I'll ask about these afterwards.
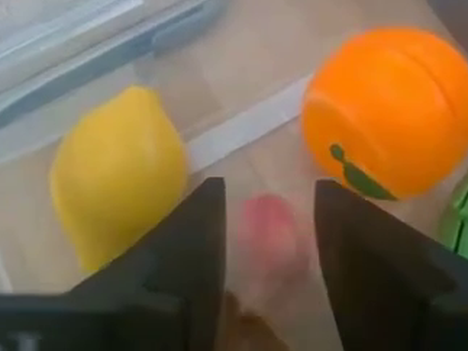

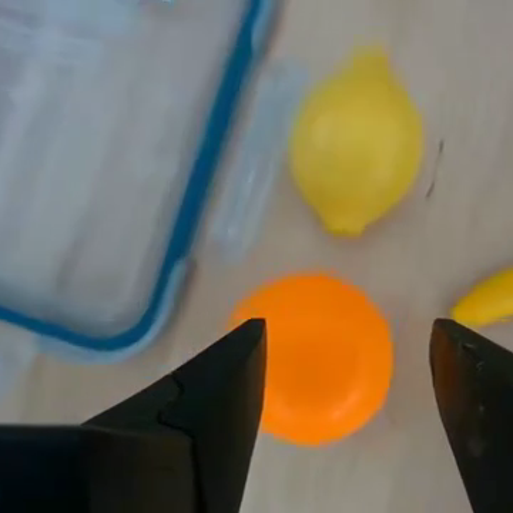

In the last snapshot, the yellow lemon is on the right.
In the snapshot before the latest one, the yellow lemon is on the left.
